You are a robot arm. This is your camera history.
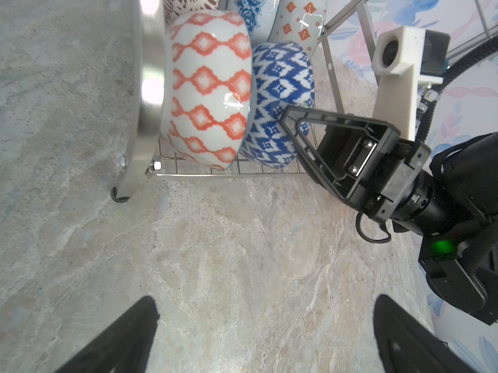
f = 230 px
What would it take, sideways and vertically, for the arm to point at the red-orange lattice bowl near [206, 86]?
Left 3.6 cm, up 7.2 cm.

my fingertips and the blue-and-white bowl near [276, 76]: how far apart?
About 14.8 cm.

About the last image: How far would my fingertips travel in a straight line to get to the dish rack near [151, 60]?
About 11.5 cm.

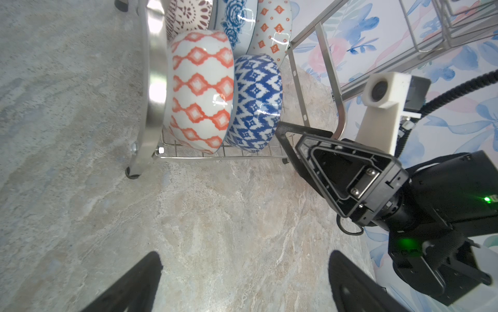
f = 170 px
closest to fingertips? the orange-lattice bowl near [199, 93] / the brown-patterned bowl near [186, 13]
The orange-lattice bowl.

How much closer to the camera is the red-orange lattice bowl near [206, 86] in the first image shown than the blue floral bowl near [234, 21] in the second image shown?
7.1 cm.

